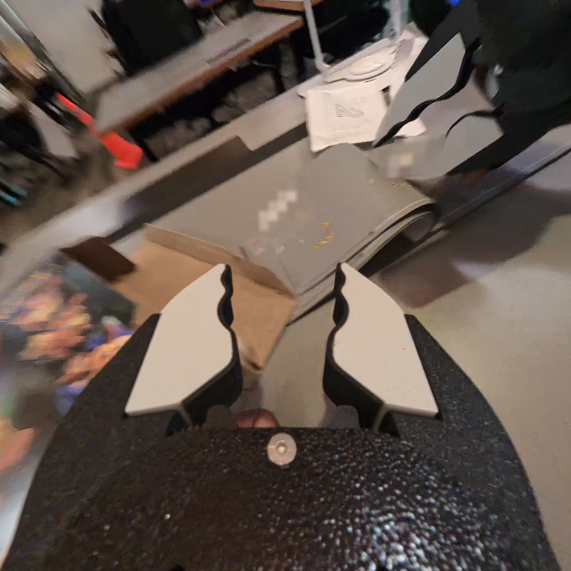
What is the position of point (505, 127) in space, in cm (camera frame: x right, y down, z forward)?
(14.3, -10.3, 15.6)

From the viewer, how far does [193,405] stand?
6.2 centimetres

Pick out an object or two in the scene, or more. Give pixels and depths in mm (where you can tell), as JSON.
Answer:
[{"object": "orange cone", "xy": [117, 142], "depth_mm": 2647}, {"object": "grey Lego instruction booklet", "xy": [327, 200]}, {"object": "colourful printed box", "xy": [46, 324], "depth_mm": 198}]

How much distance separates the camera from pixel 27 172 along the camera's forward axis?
3.747 meters

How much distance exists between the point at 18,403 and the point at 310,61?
2.837m

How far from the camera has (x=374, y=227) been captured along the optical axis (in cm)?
20.1

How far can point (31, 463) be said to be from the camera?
13.7cm

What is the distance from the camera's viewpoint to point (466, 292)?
0.186m

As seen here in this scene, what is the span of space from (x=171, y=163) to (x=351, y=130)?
13.76 inches

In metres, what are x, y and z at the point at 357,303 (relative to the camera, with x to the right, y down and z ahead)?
(0.029, 0.007, 0.096)

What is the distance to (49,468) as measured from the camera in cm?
4.9

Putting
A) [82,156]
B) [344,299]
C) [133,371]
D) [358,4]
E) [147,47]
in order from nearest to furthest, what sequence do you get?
[133,371], [344,299], [358,4], [147,47], [82,156]

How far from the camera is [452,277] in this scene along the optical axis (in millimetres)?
196

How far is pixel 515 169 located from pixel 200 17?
4301 millimetres

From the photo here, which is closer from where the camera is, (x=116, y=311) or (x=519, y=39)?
(x=519, y=39)

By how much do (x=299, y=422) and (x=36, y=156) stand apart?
186.67 inches

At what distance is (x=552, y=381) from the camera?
0.476ft

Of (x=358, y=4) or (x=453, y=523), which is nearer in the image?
(x=453, y=523)
